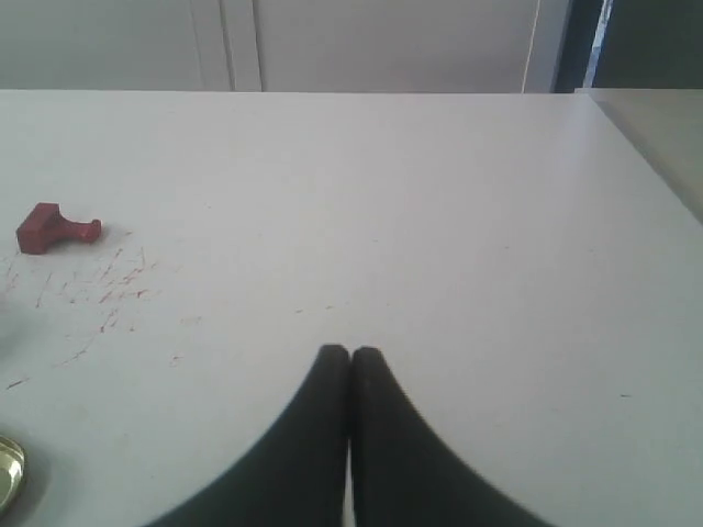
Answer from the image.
Operator: Could you tell me how far apart point (428, 132) and point (575, 29) really are?
Robot: Point (428, 132) and point (575, 29) are 36.1cm apart.
Operator: How far off is the stamp at (55, 228) from point (173, 322)?
Robot: The segment joining point (173, 322) and the stamp at (55, 228) has a length of 15.4cm.
Operator: Tell me the distance between point (170, 166) and point (53, 445).
Robot: The vector from point (170, 166) to point (53, 445) has a length of 31.3cm.
